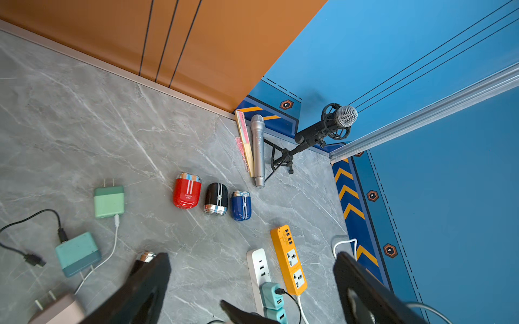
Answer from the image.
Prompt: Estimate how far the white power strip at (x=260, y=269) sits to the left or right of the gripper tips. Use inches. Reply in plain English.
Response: 0.6 in to the right to line up with the white power strip at (x=260, y=269).

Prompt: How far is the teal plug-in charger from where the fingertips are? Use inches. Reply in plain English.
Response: It's 14.2 in.

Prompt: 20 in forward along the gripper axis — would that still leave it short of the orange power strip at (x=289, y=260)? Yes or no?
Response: No.

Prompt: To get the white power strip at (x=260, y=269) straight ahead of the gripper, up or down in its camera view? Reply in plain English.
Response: Down, in the image.

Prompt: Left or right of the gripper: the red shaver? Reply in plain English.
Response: I'd say left.

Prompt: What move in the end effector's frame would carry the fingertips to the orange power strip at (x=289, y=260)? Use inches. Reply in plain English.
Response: The TCP reaches the orange power strip at (x=289, y=260) after a tool-frame translation of 3.7 in to the right, 14.0 in down and 10.0 in forward.

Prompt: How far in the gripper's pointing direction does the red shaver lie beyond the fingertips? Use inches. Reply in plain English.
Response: It's 9.9 in.

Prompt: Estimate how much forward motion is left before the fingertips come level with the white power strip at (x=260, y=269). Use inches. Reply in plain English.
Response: Roughly 8.3 in.

